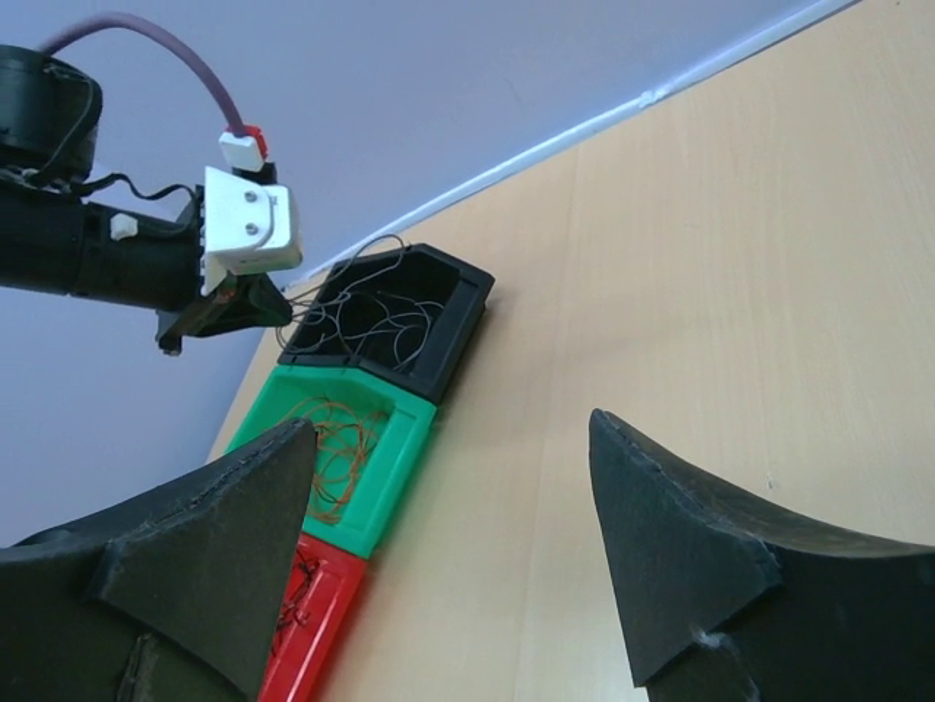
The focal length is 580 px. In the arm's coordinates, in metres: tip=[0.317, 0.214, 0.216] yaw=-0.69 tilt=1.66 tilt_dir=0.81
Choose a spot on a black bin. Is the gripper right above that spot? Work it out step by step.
Black bin: pixel (395, 315)
Spot straight below the gripper: (738, 643)
Error right in the image: about -0.208 m
Error up in the image: about 0.345 m
Image right, in the arm's axes = (cos(yaw), sin(yaw)) = (cos(-0.69), sin(-0.69)) = (0.771, -0.637)
Image up, in the arm's axes = (-sin(yaw), cos(yaw)) = (0.637, 0.771)
Move = error right * image right + error up * image up = -0.208 * (0.771, -0.637) + 0.345 * (0.637, 0.771) = (0.059, 0.398) m
Target = tip + move = (0.317, 0.214) + (0.059, 0.398) = (0.376, 0.612) m
Distance to move = sqrt(0.059^2 + 0.398^2) = 0.402 m
Lined up (within 0.02 m)? 0.402 >= 0.02, so no
